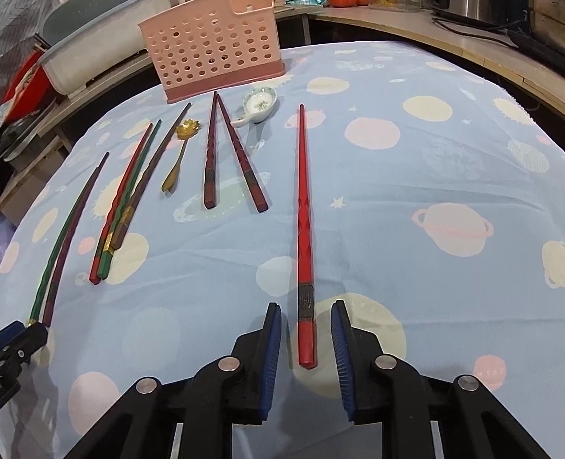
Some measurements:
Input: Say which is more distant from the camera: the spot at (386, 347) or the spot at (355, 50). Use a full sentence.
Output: For the spot at (386, 347) versus the spot at (355, 50), the deeper object is the spot at (355, 50).
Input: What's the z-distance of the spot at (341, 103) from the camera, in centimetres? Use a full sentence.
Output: Seen from the camera, the spot at (341, 103) lies at a depth of 25.4 cm.
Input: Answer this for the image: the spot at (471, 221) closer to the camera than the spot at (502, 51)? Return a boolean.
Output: true
